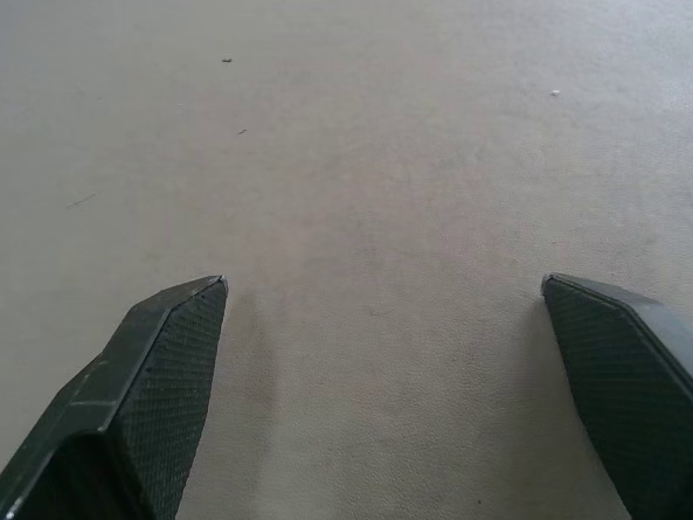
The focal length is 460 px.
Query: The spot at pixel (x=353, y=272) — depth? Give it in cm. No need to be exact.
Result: 11cm.
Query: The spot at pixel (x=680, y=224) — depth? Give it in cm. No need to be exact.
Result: 11cm.
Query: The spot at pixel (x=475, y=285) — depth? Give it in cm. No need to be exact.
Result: 11cm.
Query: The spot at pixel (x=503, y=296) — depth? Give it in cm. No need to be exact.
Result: 11cm.
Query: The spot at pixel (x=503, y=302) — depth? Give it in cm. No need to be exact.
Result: 10cm.
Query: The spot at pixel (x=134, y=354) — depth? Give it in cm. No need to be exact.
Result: 6cm.
